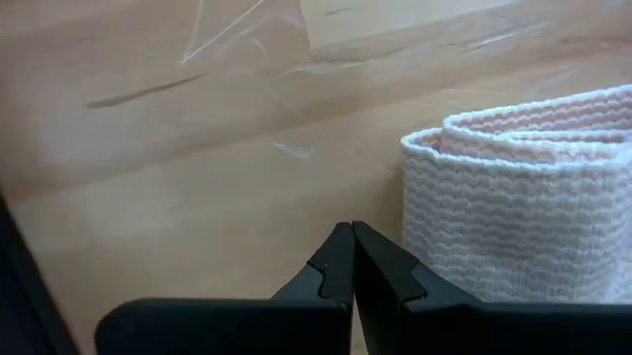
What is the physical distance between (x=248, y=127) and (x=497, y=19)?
0.077 m

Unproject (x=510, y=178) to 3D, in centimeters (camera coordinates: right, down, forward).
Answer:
(5.0, 0.0, 8.3)

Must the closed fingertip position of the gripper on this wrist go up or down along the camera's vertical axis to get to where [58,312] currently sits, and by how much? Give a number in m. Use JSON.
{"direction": "down", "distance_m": 0.027}

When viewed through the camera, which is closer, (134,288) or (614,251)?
(614,251)

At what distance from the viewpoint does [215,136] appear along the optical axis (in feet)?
0.312

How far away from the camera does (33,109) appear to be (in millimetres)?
93

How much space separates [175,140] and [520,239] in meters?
0.103

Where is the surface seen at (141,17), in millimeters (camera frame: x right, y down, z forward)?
(-49, -45, 87)

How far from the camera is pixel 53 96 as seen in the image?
0.092 m

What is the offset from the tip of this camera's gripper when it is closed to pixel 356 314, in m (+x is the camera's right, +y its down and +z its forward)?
(0.003, 0.027, 0.000)

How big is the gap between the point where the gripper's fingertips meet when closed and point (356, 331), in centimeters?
3.5

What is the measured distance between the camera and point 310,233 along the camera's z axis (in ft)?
0.339

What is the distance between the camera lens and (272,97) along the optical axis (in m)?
0.093

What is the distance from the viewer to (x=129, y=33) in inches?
3.46

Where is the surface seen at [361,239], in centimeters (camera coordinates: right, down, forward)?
(1.2, 1.6, 8.8)

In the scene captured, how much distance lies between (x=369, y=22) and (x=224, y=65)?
0.139 ft

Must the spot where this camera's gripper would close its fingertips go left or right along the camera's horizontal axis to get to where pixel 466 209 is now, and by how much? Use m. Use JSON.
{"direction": "right", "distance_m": 0.032}

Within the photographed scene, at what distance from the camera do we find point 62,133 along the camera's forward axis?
0.094m

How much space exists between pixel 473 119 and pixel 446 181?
0.066 feet

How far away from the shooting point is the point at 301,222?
0.336ft

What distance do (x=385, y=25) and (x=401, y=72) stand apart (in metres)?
0.014

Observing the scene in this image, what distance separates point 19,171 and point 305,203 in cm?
8.8

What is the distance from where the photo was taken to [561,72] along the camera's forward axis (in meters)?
0.092
